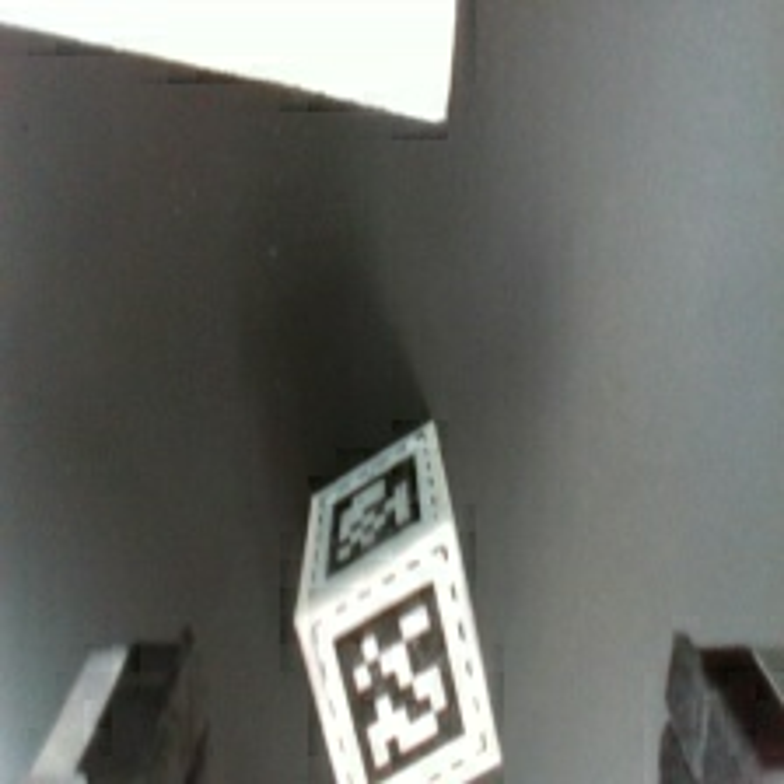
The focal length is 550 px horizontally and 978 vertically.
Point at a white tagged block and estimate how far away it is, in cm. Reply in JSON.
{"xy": [386, 617], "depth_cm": 10.2}
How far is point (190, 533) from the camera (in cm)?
12.9
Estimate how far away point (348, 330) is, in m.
0.12
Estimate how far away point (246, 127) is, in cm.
11.5
